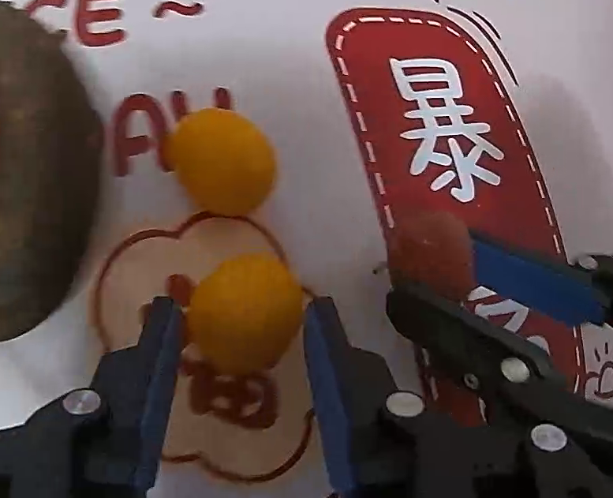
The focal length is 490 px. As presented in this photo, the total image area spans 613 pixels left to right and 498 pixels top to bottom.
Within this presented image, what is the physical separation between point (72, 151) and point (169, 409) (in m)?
0.08

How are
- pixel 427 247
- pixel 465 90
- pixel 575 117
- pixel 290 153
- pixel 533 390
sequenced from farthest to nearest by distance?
pixel 575 117 → pixel 465 90 → pixel 290 153 → pixel 427 247 → pixel 533 390

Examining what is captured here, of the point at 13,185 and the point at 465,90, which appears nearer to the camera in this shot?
the point at 13,185

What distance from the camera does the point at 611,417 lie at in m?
0.09

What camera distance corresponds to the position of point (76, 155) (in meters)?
0.13

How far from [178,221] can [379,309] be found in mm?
77

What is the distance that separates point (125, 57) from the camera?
0.543ft

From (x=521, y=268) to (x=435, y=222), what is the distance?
0.109 ft

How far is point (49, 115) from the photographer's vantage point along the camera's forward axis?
124 mm

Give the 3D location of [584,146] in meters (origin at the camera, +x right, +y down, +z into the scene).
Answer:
(0.156, -0.051, 0.234)

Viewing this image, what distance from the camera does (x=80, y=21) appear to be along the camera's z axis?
6.43 inches

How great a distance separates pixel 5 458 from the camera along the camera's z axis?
0.07 m

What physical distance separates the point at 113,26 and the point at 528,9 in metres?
0.24

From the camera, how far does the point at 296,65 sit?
188 millimetres

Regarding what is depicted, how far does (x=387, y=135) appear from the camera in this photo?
0.19 metres

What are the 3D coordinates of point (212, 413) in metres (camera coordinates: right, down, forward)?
(-0.028, 0.053, 0.147)

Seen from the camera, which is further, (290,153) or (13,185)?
(290,153)

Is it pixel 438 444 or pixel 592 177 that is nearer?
pixel 438 444

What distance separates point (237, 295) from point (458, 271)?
7.3 cm

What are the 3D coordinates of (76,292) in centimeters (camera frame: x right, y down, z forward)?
(-7.2, 1.5, 14.2)

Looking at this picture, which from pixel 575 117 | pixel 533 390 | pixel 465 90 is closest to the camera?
pixel 533 390

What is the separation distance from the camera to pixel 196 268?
0.16 m
